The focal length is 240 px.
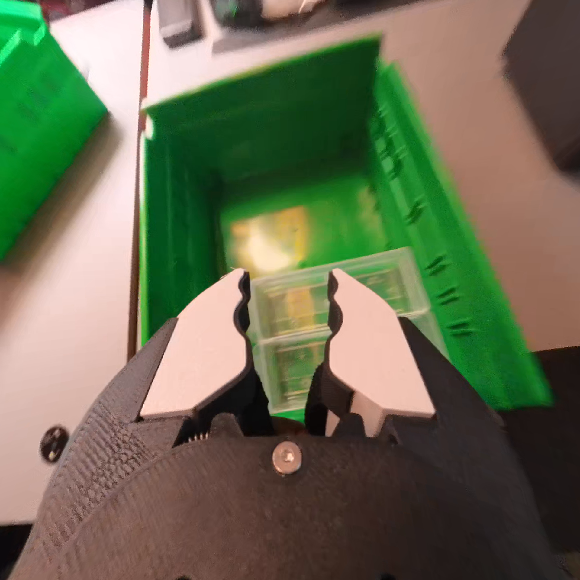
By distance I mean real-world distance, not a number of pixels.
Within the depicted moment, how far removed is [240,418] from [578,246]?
33.7 cm

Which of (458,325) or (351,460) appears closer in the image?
(351,460)

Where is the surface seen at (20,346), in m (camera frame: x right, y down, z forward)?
(-0.309, 0.065, 0.280)

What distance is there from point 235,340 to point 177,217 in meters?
0.18

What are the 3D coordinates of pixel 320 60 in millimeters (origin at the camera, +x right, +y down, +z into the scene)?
(25, -191, 203)

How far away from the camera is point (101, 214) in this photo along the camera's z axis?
1.027 feet

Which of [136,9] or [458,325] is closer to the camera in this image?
[458,325]

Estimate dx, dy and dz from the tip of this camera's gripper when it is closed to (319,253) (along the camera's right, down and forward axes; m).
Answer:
(0.032, -0.029, 0.116)

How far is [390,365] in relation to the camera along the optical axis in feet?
0.24

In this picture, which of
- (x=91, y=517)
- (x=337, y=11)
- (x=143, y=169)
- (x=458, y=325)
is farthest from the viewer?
(x=337, y=11)

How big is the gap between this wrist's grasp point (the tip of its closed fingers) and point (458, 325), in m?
0.12

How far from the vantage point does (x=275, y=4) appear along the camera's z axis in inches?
14.99

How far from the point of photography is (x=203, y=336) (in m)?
0.08

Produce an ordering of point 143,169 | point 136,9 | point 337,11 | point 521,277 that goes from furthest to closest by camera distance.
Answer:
1. point 136,9
2. point 337,11
3. point 521,277
4. point 143,169

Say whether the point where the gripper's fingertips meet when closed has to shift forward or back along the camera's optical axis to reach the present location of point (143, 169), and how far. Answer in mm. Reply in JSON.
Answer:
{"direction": "forward", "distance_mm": 49}

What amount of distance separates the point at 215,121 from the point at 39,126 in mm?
250

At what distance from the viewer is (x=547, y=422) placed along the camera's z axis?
0.18 meters

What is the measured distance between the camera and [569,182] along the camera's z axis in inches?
9.53

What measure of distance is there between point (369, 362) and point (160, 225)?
19.1 centimetres

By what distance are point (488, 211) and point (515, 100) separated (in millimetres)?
147

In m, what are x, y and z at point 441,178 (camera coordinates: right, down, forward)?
(0.096, -0.071, 0.154)

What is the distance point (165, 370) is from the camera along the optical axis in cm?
7.2

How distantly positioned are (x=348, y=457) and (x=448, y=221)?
0.16 m

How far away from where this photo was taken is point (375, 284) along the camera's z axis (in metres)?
0.24

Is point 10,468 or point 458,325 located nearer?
point 458,325

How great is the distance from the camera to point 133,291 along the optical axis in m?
0.28

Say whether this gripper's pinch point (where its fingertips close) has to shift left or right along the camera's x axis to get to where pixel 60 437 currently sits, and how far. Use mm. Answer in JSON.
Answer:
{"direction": "left", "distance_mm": 230}
